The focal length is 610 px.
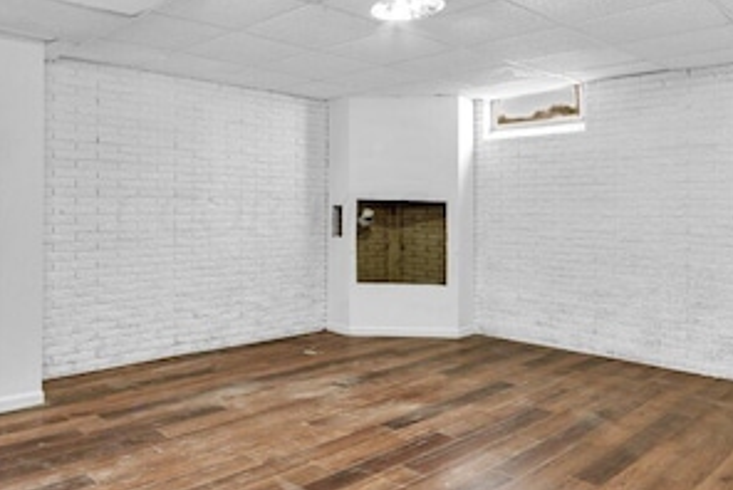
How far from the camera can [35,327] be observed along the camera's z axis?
393 cm

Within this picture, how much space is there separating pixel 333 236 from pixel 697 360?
3.51 meters

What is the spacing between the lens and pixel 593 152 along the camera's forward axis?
6.30m

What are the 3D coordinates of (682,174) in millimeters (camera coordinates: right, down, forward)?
(2654, -639, 5828)

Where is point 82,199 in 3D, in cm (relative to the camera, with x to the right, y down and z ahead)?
(-238, -38, 477)

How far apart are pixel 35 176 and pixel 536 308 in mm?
4983

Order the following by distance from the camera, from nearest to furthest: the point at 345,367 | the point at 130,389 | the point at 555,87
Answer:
the point at 130,389, the point at 345,367, the point at 555,87

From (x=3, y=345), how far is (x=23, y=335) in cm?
14

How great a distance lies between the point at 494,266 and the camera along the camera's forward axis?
7.03 meters

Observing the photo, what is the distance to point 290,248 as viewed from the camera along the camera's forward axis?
6634 millimetres

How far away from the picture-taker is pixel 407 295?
6843mm

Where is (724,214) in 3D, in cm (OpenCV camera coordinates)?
(287, -28, 563)

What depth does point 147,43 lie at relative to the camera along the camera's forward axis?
429 cm

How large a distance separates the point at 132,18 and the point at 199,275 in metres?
2.78

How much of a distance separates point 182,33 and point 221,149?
188 cm

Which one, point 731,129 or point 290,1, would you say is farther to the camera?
point 731,129

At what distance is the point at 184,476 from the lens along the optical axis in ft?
10.1

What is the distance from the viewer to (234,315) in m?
6.08

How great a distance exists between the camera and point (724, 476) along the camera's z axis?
3588 mm

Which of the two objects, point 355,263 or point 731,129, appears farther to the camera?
point 355,263

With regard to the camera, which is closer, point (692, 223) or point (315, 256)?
point (692, 223)

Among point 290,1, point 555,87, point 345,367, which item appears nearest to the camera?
point 290,1

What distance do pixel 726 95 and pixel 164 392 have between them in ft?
16.9
